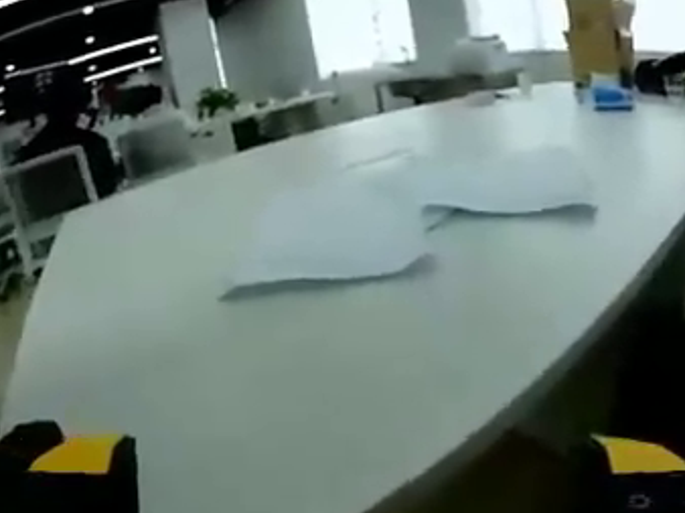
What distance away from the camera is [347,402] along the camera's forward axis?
0.795 ft

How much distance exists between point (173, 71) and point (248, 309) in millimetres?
5980

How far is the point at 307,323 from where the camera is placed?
12.96 inches

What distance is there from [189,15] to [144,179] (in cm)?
408.0

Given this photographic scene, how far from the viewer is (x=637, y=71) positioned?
136.8 centimetres

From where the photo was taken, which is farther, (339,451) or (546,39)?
(546,39)

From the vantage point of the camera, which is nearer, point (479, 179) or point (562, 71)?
point (479, 179)

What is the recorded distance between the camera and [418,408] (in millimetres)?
227

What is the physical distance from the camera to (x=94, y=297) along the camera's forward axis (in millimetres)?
451

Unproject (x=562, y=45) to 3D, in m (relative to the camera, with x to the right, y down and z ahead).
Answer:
(1.467, -1.399, 2.324)

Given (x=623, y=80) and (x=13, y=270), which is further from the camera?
(x=13, y=270)

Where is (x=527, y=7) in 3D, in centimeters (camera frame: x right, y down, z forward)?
(128.4, -172.3, 239.2)

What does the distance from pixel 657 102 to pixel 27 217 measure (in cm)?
263.4

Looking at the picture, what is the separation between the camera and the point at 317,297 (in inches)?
14.35

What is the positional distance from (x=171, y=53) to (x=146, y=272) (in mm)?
5859

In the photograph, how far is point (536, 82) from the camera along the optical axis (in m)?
2.597

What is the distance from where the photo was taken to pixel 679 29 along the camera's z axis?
1582mm

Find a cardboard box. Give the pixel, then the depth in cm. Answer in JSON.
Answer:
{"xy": [598, 29], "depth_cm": 136.3}
